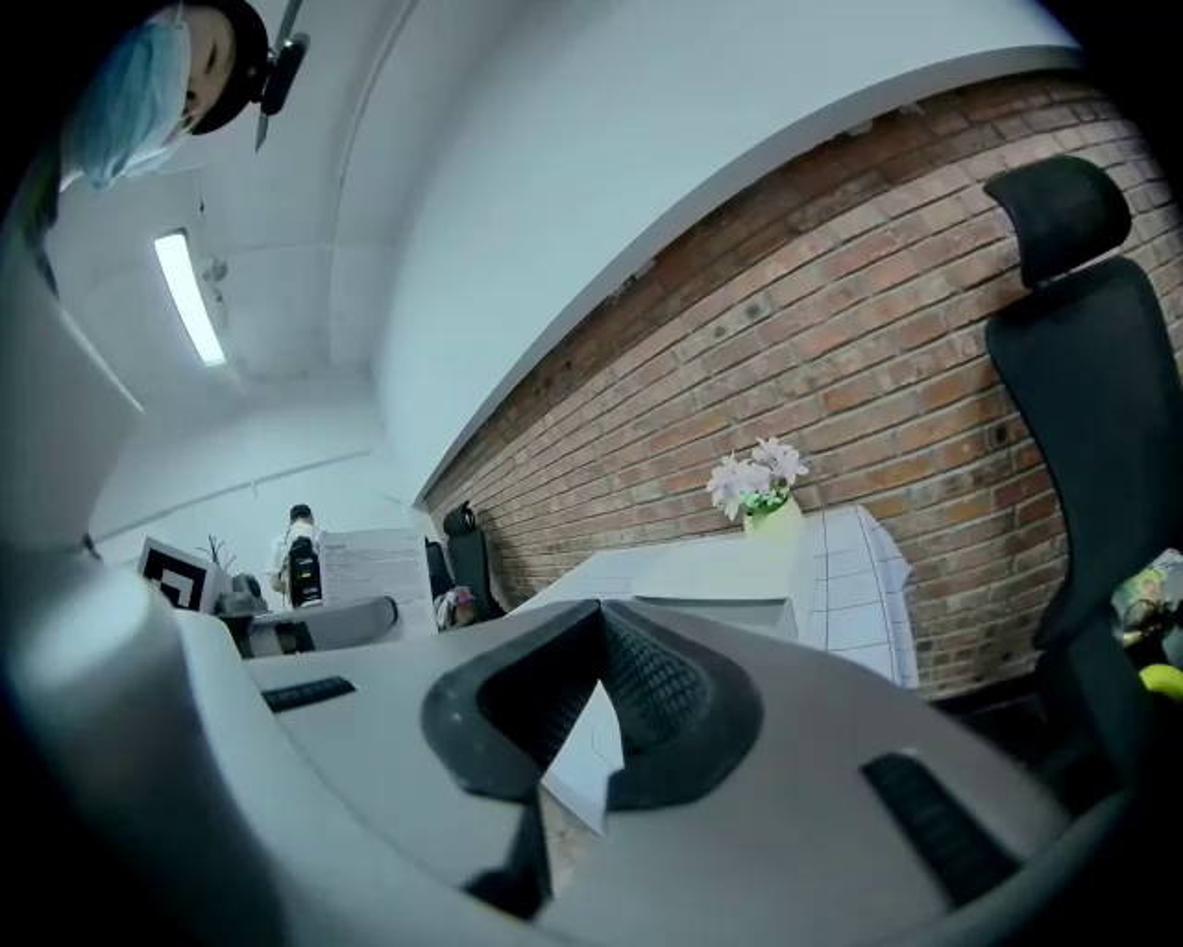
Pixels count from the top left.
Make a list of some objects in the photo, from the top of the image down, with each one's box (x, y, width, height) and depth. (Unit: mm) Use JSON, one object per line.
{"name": "white flower", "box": [752, 437, 56, 51], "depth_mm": 442}
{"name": "white flower", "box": [706, 453, 35, 67], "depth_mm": 510}
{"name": "white flower", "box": [738, 461, 35, 33], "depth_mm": 468}
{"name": "light green vase", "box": [743, 496, 61, 48], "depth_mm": 454}
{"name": "black office chair", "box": [444, 501, 62, 119], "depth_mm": 1442}

